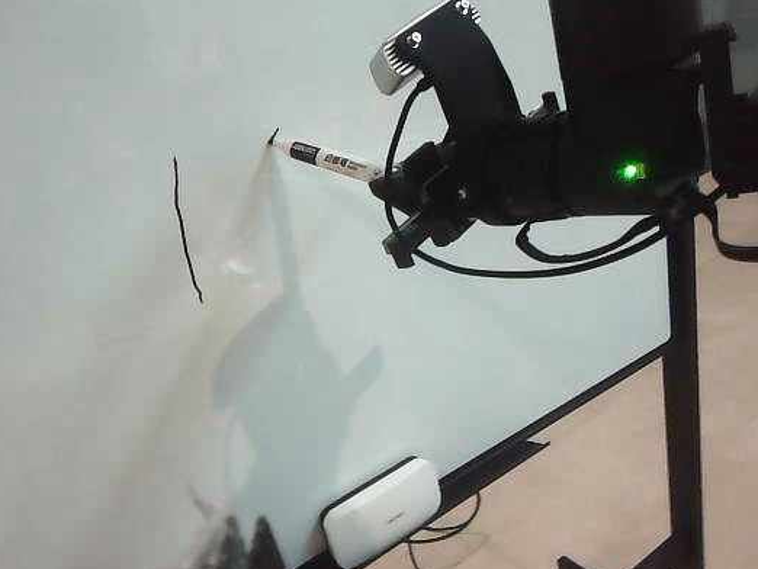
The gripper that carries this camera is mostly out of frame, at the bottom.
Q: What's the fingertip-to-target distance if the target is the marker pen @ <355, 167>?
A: approx. 40.7 cm
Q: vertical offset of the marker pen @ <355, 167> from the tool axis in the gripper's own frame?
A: 8.3 cm down
